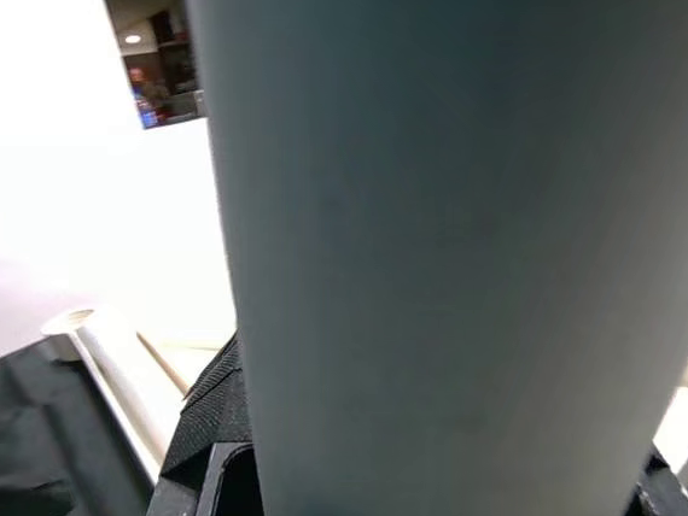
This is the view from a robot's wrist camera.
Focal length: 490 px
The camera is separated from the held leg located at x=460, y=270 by 1.7 inches.
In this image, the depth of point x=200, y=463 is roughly 2.5 inches.
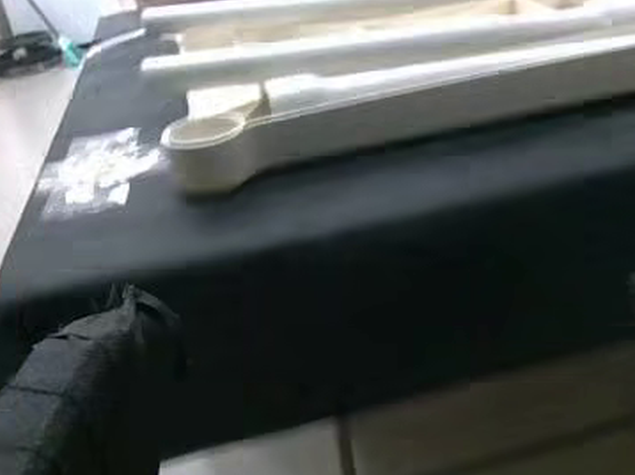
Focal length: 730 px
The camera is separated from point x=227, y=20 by 27.2 inches.
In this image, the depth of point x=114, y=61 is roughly 31.4 inches.
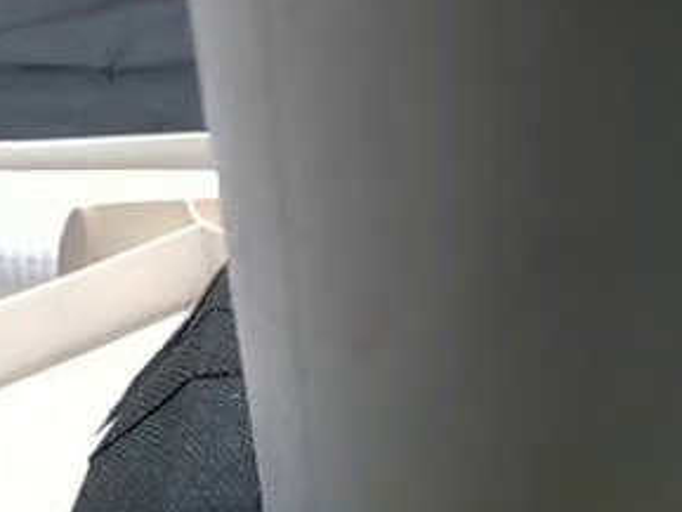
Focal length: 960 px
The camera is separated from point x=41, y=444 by 12.1 inches.
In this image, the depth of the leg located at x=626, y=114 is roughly 1.6 inches.
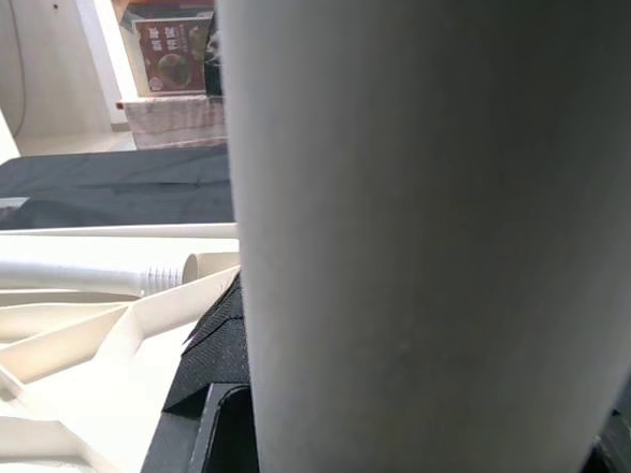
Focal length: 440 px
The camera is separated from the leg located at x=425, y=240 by 1.7 inches.
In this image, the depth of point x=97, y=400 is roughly 10.7 inches.
